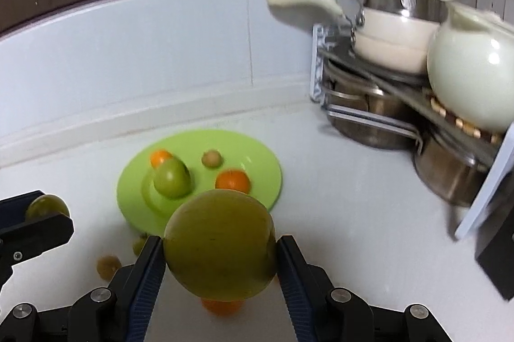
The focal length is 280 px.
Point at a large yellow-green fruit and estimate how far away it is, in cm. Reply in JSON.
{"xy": [220, 240], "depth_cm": 9.7}
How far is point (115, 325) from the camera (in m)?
0.067
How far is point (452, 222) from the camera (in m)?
0.275
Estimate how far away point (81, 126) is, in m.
0.481
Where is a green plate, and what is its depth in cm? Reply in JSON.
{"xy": [142, 205], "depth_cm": 34.5}
